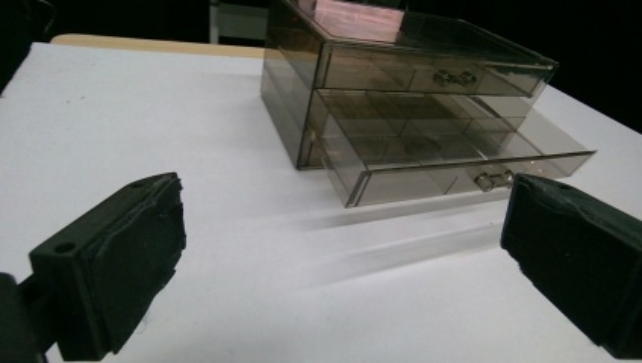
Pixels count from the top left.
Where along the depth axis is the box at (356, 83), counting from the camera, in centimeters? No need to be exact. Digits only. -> 23
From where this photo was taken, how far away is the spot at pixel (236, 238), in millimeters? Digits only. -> 205
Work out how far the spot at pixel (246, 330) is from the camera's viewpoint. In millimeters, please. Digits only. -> 163
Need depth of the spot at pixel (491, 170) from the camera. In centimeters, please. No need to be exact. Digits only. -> 23
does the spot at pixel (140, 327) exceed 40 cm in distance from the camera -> no
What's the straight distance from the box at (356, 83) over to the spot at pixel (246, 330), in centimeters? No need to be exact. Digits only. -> 17
